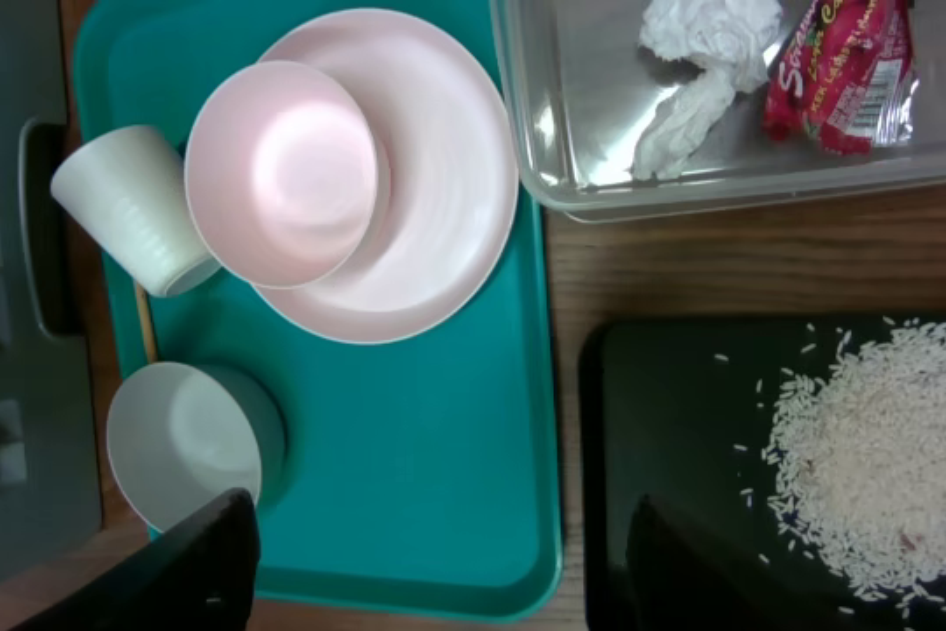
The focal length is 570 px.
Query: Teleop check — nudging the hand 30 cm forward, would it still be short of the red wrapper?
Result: No
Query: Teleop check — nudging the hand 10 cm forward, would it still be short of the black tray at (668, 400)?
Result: Yes
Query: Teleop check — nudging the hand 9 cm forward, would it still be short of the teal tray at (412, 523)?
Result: Yes
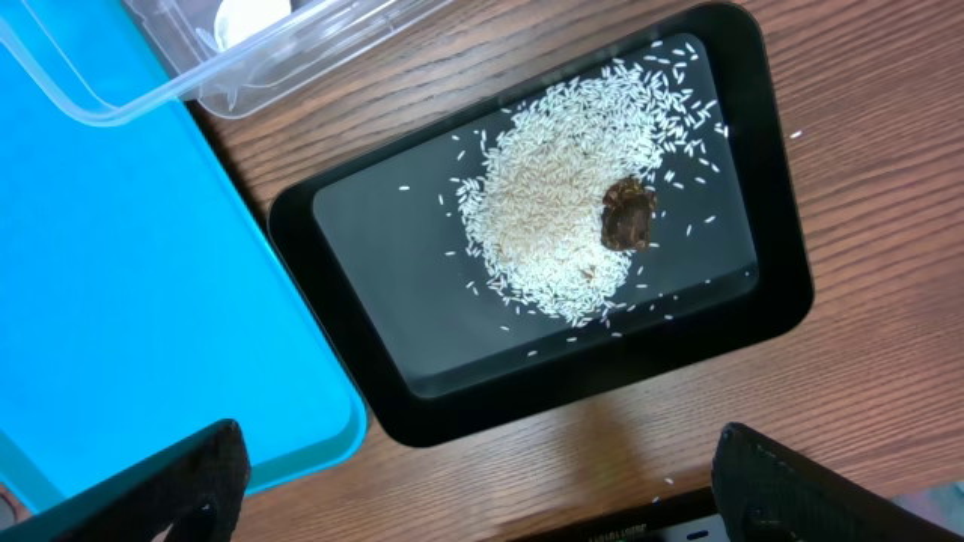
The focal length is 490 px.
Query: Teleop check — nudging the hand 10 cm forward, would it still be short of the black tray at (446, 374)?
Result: Yes
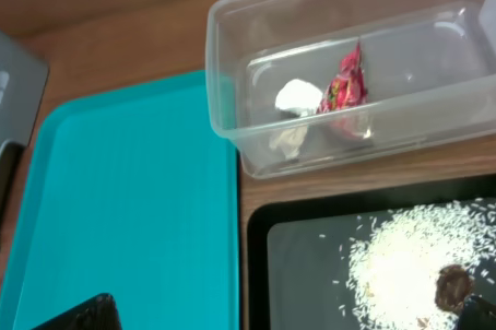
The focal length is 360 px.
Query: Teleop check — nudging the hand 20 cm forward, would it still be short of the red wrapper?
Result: Yes
